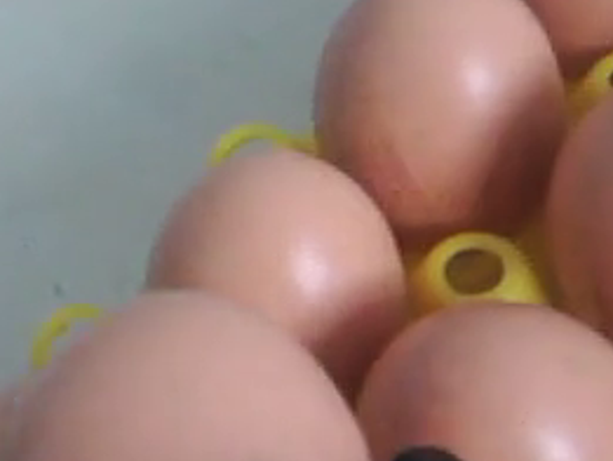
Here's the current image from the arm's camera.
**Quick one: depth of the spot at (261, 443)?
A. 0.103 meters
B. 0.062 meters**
A

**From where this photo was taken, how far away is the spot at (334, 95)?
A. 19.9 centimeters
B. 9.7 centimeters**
A

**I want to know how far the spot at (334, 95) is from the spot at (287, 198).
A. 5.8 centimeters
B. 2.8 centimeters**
B

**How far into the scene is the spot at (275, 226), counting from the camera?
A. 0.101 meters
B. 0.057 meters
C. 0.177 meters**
C

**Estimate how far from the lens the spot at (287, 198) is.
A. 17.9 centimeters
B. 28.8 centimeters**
A

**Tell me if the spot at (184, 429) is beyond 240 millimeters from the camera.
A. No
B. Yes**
A

